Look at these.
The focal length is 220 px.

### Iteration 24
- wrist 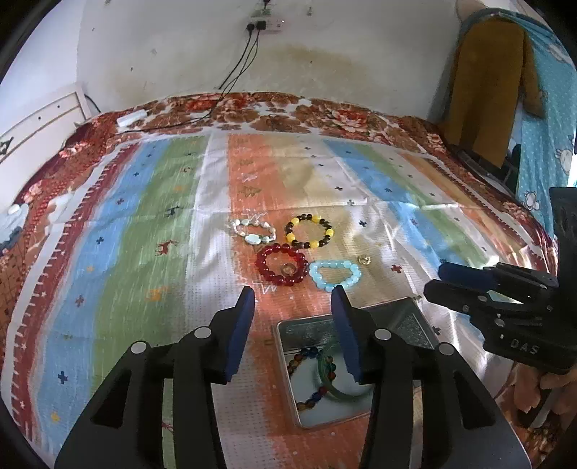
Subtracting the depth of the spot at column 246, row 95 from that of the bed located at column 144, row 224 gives -552 millimeters.
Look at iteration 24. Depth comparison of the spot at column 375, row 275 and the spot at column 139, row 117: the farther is the spot at column 139, row 117.

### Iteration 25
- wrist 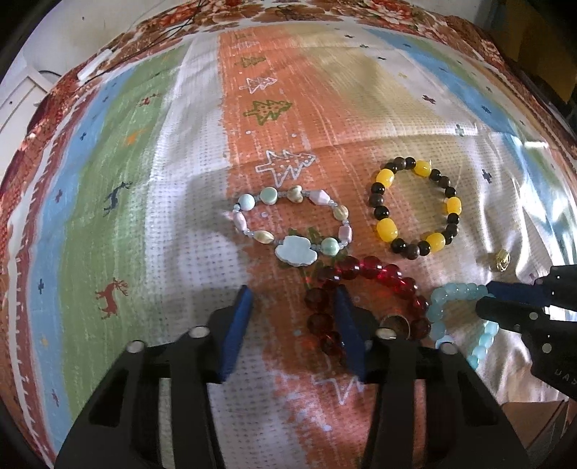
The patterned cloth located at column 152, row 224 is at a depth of 131 millimeters.
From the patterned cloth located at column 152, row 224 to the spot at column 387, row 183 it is 166 millimeters.
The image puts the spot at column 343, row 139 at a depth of 159 millimeters.
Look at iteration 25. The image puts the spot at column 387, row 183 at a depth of 141 millimeters.

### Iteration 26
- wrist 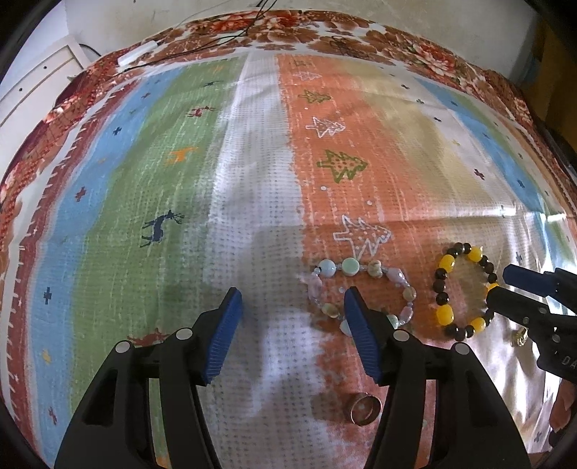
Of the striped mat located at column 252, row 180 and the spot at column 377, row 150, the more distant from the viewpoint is the spot at column 377, row 150.
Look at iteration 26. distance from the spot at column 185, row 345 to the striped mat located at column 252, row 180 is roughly 129 millimeters

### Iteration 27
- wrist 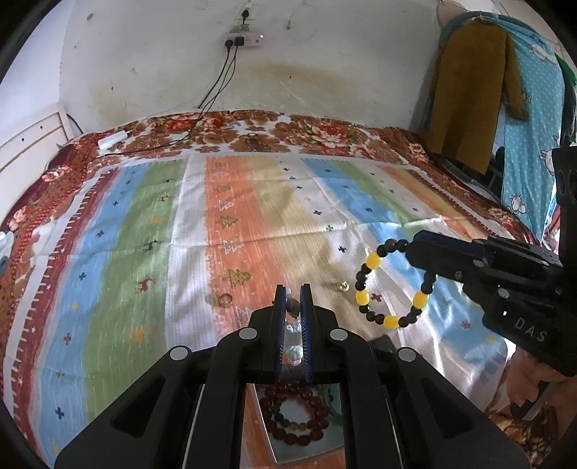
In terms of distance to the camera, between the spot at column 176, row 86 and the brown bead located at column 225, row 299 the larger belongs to the spot at column 176, row 86.
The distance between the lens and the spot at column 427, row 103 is 1070 millimeters.
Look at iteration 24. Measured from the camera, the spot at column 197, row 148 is 539 millimeters away.

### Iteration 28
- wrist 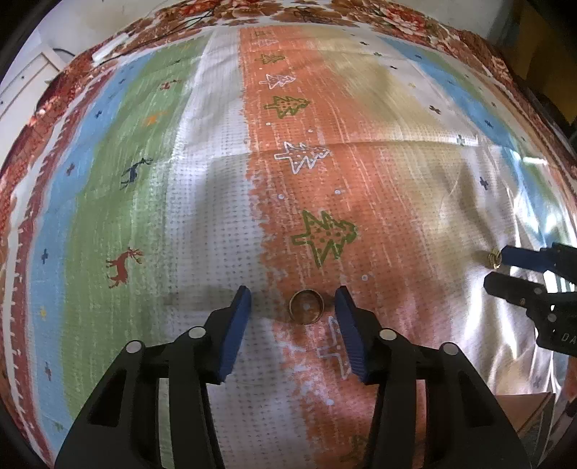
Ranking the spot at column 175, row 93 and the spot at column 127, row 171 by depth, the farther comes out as the spot at column 175, row 93.
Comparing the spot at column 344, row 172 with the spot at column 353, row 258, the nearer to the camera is the spot at column 353, row 258.
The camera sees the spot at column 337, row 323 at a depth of 119 millimeters.

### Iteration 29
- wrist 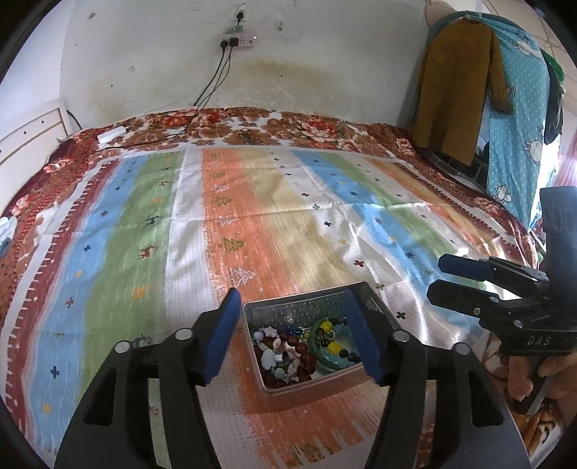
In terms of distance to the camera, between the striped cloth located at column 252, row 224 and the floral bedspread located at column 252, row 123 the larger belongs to the floral bedspread.
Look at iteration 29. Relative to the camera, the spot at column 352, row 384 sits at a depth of 181 millimeters.
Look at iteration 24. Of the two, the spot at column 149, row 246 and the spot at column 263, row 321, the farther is the spot at column 149, row 246.
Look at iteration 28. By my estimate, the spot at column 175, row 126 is 173 millimeters from the camera.
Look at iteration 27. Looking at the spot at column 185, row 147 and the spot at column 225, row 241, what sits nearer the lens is the spot at column 225, row 241.
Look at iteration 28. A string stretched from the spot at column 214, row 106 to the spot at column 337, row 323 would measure 220 millimeters.
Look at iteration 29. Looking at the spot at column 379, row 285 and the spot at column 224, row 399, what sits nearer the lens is the spot at column 224, row 399.
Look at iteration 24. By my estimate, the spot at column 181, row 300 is 227 millimeters from the camera.
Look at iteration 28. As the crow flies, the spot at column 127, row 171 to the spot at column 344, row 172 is 188 millimeters.
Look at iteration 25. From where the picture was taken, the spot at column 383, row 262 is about 123 millimeters away.
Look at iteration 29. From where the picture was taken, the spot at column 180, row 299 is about 246 millimeters away.
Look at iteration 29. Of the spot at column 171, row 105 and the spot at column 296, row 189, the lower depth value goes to the spot at column 296, row 189.
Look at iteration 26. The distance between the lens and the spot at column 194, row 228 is 140 millimeters.
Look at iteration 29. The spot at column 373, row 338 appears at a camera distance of 75 millimeters.
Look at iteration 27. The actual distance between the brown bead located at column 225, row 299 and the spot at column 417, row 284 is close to 324 millimeters.
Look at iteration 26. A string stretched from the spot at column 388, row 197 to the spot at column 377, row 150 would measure 60 millimeters.
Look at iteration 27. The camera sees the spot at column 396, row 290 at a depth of 331 millimeters.
